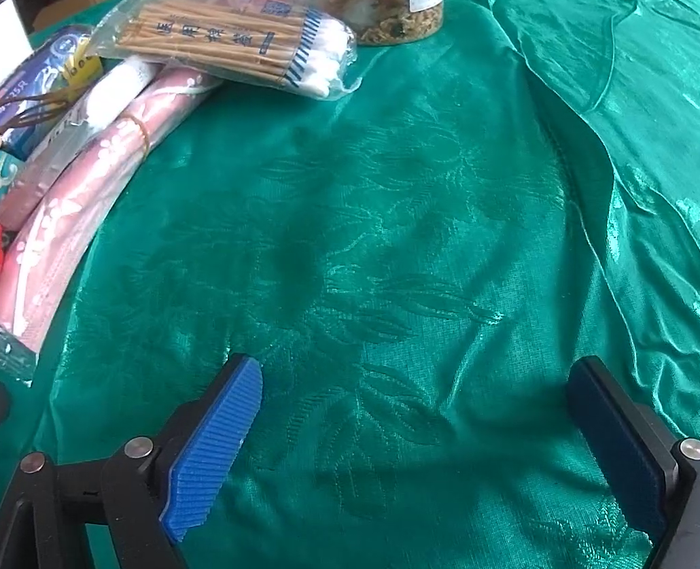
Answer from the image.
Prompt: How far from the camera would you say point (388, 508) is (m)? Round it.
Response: 0.10 m

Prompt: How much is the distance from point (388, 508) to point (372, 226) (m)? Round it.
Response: 0.09 m

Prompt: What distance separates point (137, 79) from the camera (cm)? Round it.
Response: 16 cm

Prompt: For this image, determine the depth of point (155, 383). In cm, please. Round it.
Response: 13 cm

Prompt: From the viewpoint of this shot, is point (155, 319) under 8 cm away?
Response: no

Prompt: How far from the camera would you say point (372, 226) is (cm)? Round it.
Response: 15 cm

